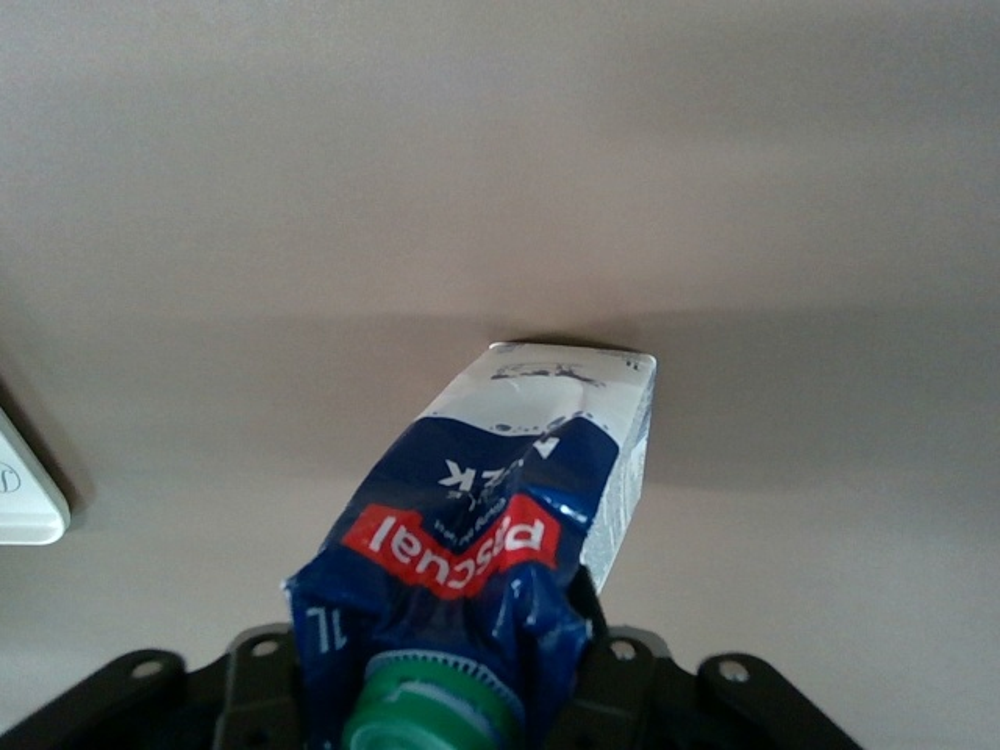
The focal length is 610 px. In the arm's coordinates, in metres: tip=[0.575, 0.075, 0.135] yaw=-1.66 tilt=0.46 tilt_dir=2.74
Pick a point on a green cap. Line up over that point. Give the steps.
Green cap: at (417, 703)
Spot straight below the gripper: (520, 355)
Gap right in the image ≈ 0.004 m
Gap up in the image ≈ 0.037 m, ignoring height (the point only appears below the landing spot because of the viewpoint)
Image right, in the arm's axes = (cos(yaw), sin(yaw)) = (cos(-1.66), sin(-1.66)) = (-0.089, -0.996)
Image up, in the arm's axes = (-sin(yaw), cos(yaw)) = (0.996, -0.089)
Move = gap right × image right + gap up × image up = 0.004 × (-0.089, -0.996) + 0.037 × (0.996, -0.089) = (0.036, -0.007) m
Goal = tip + move = (0.575, 0.075) + (0.036, -0.007) = (0.611, 0.068) m
Distance to move = √(0.036² + (-0.007)²) = 0.037 m
Lined up before moving (within 0.02 m)? 0.037 ≥ 0.02, so no
